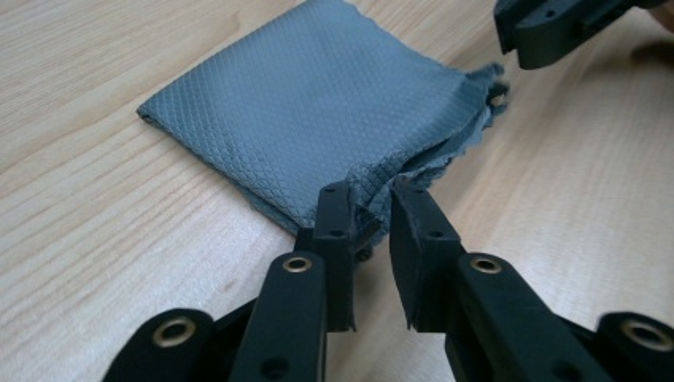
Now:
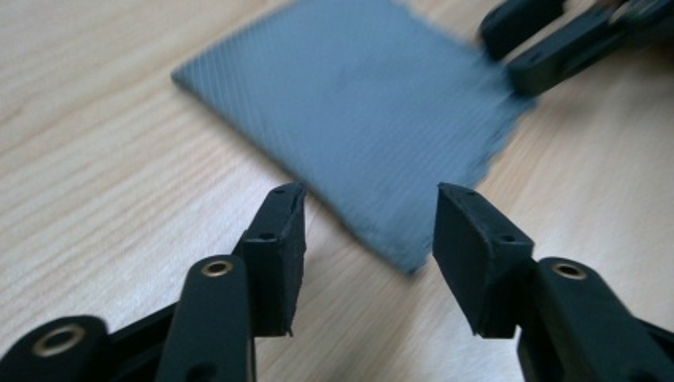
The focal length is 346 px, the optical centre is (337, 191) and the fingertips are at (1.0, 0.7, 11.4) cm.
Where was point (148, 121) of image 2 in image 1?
[114, 159]
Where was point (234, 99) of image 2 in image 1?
[200, 129]
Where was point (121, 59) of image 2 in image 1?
[88, 95]
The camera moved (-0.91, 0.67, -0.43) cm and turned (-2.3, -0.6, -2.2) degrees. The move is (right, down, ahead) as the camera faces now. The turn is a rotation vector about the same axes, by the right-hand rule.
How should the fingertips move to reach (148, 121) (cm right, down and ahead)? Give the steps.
In image 1: (114, 159)
Lens distortion: small
Corrected for the turn = (114, 159) rotated by (2.3, 0.6, 2.2) degrees = (120, 137)
Shift in x = 120 - 148 = -28 px
Pixels from centre = 120 - 337 = -217 px
Depth = (focal length × move right - pixels from centre × move ahead) / shift = (346 × (-0.91) - (-217) × (-0.43)) / (-28) = (-314.86 - 93.31) / (-28) = -408.17 / (-28) = 14.6 cm
Right of the camera = (x - centre x) × depth / focal length = (148 - 337) × 14.6 / 346 = -8.0 cm
Down from the camera = (y - centre y) × depth / focal length = (121 - 191) × 14.6 / 346 = -3.0 cm
Offset = (right, down, depth) - fingertips = (-8.0, -3.0, 14.6) - (1.0, 0.7, 11.4) = (-9.0, -3.7, 3.2) cm
Is that point where the fingertips would close? no
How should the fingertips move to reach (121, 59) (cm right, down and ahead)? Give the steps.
In image 1: (88, 95)
Lens distortion: small
Corrected for the turn = (88, 95) rotated by (2.3, 0.6, 2.2) degrees = (95, 71)
Shift in x = 95 - 121 = -26 px
Pixels from centre = 95 - 337 = -242 px
Depth = (focal length × move right - pixels from centre × move ahead) / shift = (346 × (-0.91) - (-242) × (-0.43)) / (-26) = (-314.86 - 104.06) / (-26) = -418.92 / (-26) = 16.1 cm
Right of the camera = (x - centre x) × depth / focal length = (121 - 337) × 16.1 / 346 = -10.1 cm
Down from the camera = (y - centre y) × depth / focal length = (59 - 191) × 16.1 / 346 = -6.1 cm
Offset = (right, down, depth) - fingertips = (-10.1, -6.1, 16.1) - (1.0, 0.7, 11.4) = (-11.1, -6.8, 4.7) cm
Is that point where the fingertips would close? no
